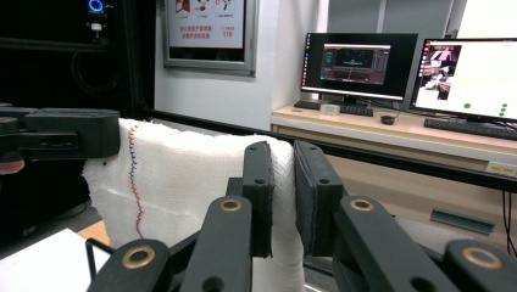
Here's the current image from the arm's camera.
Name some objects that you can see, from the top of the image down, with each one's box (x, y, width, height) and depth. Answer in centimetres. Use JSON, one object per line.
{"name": "framed wall poster", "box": [162, 0, 96, 75], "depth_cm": 144.3}
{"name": "black computer monitor", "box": [301, 33, 116, 69], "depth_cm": 155.5}
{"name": "black computer monitor", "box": [411, 38, 106, 85], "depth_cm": 123.7}
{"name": "black keyboard", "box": [294, 101, 79, 16], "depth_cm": 155.1}
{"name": "black computer mouse", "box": [380, 116, 15, 9], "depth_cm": 126.4}
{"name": "black keyboard", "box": [424, 118, 93, 23], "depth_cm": 118.0}

